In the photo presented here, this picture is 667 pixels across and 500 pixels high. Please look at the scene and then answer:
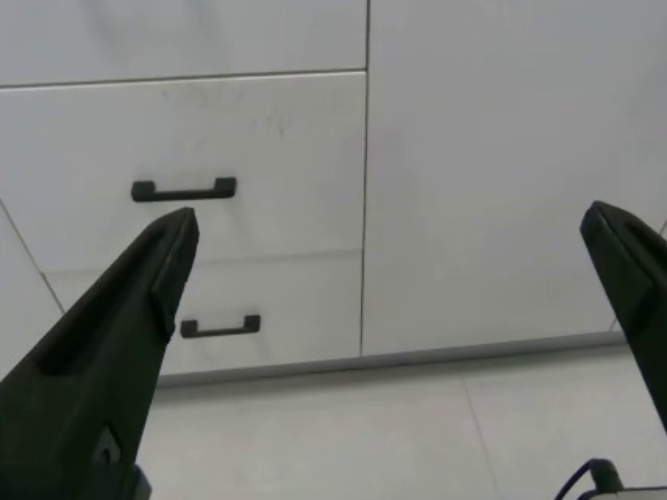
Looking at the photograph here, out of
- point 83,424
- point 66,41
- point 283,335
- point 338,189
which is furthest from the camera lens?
point 283,335

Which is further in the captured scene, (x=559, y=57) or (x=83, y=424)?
(x=559, y=57)

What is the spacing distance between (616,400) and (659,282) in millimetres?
831

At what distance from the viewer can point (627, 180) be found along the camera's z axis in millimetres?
583

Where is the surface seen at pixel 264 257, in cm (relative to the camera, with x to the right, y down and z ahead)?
(-8.0, 0.8, 60.1)

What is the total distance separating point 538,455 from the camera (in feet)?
2.43

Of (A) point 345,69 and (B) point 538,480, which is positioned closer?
(A) point 345,69

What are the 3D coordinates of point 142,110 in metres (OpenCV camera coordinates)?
(-0.174, -0.128, 0.475)

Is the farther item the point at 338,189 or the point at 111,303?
the point at 338,189

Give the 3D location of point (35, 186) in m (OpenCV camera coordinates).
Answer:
(-0.294, -0.063, 0.515)

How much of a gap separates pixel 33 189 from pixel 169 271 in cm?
48.6

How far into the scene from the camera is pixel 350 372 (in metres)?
0.84

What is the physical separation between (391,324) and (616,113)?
1.240 feet

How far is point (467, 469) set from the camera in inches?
28.72

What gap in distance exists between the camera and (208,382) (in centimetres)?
82.9

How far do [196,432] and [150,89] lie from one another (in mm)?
521

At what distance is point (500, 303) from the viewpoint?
702 mm

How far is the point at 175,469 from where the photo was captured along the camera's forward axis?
0.73m

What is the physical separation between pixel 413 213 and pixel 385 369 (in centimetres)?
35.2

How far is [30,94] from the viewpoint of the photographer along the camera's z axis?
0.46 metres

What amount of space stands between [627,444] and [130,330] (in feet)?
2.81

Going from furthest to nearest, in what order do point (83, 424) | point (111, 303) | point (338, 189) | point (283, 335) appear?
1. point (283, 335)
2. point (338, 189)
3. point (111, 303)
4. point (83, 424)

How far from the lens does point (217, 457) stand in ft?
2.46
